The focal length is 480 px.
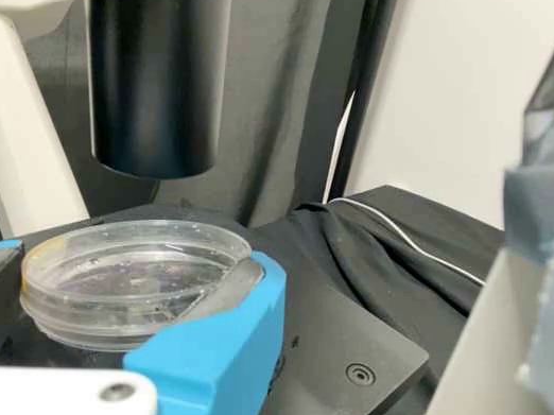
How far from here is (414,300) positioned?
1.782ft

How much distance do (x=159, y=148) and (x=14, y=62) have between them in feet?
0.560

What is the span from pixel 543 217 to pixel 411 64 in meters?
0.815

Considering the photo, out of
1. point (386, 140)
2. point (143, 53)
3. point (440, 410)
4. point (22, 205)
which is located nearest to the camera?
point (440, 410)

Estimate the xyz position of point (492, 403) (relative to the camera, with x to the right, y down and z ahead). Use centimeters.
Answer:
(3.6, 3.3, 8.1)

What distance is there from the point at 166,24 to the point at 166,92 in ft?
0.061

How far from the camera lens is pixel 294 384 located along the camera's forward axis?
0.187 m

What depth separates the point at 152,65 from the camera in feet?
0.442

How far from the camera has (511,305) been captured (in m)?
0.076

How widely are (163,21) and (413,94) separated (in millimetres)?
758

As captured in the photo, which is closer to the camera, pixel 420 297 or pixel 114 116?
pixel 114 116

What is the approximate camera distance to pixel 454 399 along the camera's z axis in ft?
0.285

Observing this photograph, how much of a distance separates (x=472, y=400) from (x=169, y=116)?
10.8 centimetres

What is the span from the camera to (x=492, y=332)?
8.0 centimetres

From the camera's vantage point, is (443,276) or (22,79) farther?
(443,276)

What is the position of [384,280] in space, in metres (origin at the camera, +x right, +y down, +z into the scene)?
(0.128, 0.087, 0.570)

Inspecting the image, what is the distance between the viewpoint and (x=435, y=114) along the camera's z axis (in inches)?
31.71

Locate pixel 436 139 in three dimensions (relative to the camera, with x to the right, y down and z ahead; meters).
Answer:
(0.267, -0.113, 0.812)

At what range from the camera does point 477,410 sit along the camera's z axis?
83 mm

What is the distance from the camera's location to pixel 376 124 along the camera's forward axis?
88.9 cm

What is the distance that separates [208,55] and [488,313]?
10.3 centimetres

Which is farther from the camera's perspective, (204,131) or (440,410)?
(204,131)

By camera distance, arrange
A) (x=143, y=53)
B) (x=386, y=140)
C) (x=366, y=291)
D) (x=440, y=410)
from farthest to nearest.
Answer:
(x=386, y=140) → (x=366, y=291) → (x=143, y=53) → (x=440, y=410)
